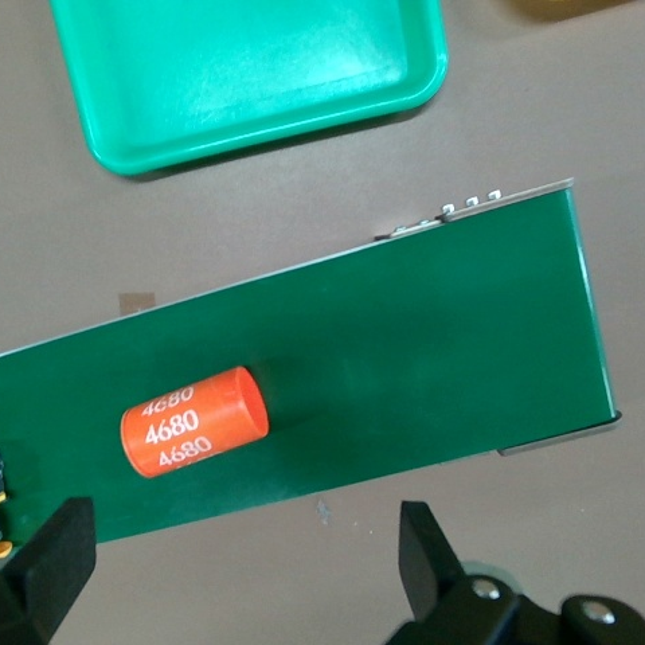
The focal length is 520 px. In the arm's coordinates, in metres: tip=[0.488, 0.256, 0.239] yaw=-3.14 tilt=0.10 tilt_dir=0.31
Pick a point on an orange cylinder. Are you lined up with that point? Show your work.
Orange cylinder: pixel (217, 415)
Where the gripper would land: (292, 378)
Offset right in the picture ~ -0.038 m
Offset up in the picture ~ -0.010 m
Picture right, in the arm's axes = (cos(yaw), sin(yaw)) = (cos(-3.14), sin(-3.14)) = (-1.000, -0.002)
Picture up, in the arm's axes = (-sin(yaw), cos(yaw)) = (0.002, -1.000)
Move = offset right * picture right + offset up * picture up = -0.038 * (-1.000, -0.002) + (-0.010) * (0.002, -1.000) = (0.038, 0.010) m
Target = tip + move = (0.488, 0.256) + (0.038, 0.010) = (0.526, 0.266) m
Distance to move = sqrt(0.038**2 + 0.010**2) = 0.039 m
Lined up (within 0.02 m)? 0.039 >= 0.02, so no
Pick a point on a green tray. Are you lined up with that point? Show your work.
Green tray: pixel (180, 81)
Where the gripper would land: (292, 378)
Offset right in the picture ~ -0.084 m
Offset up in the picture ~ 0.204 m
Picture right, in the arm's axes = (cos(yaw), sin(yaw)) = (cos(-3.14), sin(-3.14)) = (-1.000, -0.002)
Picture up, in the arm's axes = (-sin(yaw), cos(yaw)) = (0.002, -1.000)
Move = offset right * picture right + offset up * picture up = -0.084 * (-1.000, -0.002) + 0.204 * (0.002, -1.000) = (0.084, -0.204) m
Target = tip + move = (0.488, 0.256) + (0.084, -0.204) = (0.572, 0.052) m
Distance to move = sqrt(0.084**2 + (-0.204)**2) = 0.221 m
Lined up (within 0.02 m)? 0.221 >= 0.02, so no
